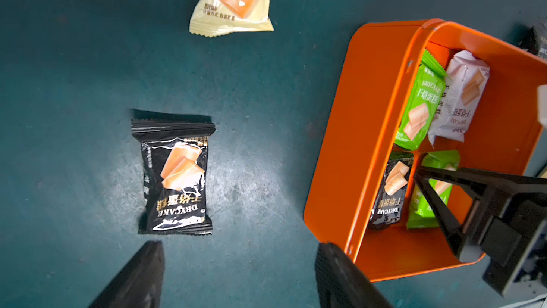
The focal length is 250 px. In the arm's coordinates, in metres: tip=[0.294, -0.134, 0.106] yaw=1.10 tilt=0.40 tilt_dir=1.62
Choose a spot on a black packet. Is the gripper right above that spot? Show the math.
Black packet: at (174, 142)
Spot straight below the gripper: (200, 166)
Gap right in the picture: about -0.015 m
Gap up in the picture: about 0.018 m
Picture right, in the arm's axes = (cos(yaw), sin(yaw)) = (cos(1.10), sin(1.10)) = (0.454, 0.891)
Picture up, in the arm's axes = (-sin(yaw), cos(yaw)) = (-0.891, 0.454)
Move = gap right * picture right + gap up * picture up = -0.015 * (0.454, 0.891) + 0.018 * (-0.891, 0.454) = (-0.023, -0.005) m
New position = tip + move = (0.294, -0.134) + (-0.023, -0.005) = (0.271, -0.139) m
Length of the move = sqrt((-0.023)^2 + (-0.005)^2) = 0.024 m
Lined up (within 0.02 m)? 0.024 >= 0.02, so no
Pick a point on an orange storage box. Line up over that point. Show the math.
Orange storage box: at (395, 252)
Spot straight below the gripper: (200, 166)
Gap right in the picture: about 0.171 m
Gap up in the picture: about -0.100 m
Picture right, in the arm's axes = (cos(yaw), sin(yaw)) = (cos(1.10), sin(1.10)) = (0.454, 0.891)
Picture up, in the arm's axes = (-sin(yaw), cos(yaw)) = (-0.891, 0.454)
Move = gap right * picture right + gap up * picture up = 0.171 * (0.454, 0.891) + (-0.100) * (-0.891, 0.454) = (0.167, 0.107) m
New position = tip + move = (0.294, -0.134) + (0.167, 0.107) = (0.461, -0.027) m
Length of the move = sqrt(0.167^2 + 0.107^2) = 0.198 m
Lined up before the move (within 0.02 m)? 0.198 >= 0.02, so no
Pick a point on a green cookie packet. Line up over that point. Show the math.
Green cookie packet: at (430, 83)
Spot straight below the gripper: (200, 166)
Gap right in the picture: about 0.204 m
Gap up in the picture: about 0.041 m
Picture right, in the arm's axes = (cos(yaw), sin(yaw)) = (cos(1.10), sin(1.10)) = (0.454, 0.891)
Picture up, in the arm's axes = (-sin(yaw), cos(yaw)) = (-0.891, 0.454)
Move = gap right * picture right + gap up * picture up = 0.204 * (0.454, 0.891) + 0.041 * (-0.891, 0.454) = (0.056, 0.200) m
New position = tip + move = (0.294, -0.134) + (0.056, 0.200) = (0.350, 0.066) m
Length of the move = sqrt(0.056^2 + 0.200^2) = 0.208 m
Lined up before the move (within 0.02 m)? 0.208 >= 0.02, so no
